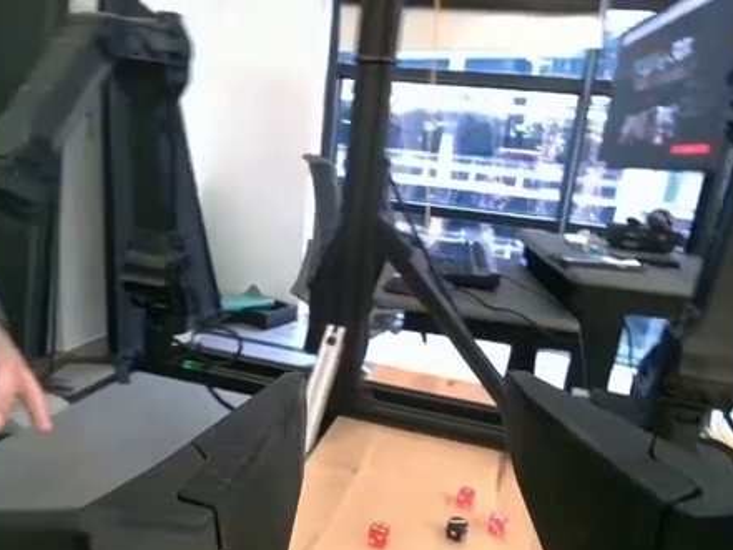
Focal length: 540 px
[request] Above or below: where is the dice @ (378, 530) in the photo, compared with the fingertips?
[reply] below
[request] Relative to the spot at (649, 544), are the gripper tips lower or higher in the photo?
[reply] higher
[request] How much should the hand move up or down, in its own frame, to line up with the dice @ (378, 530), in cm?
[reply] 26.4 centimetres down
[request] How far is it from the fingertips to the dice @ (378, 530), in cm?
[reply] 35.3 centimetres
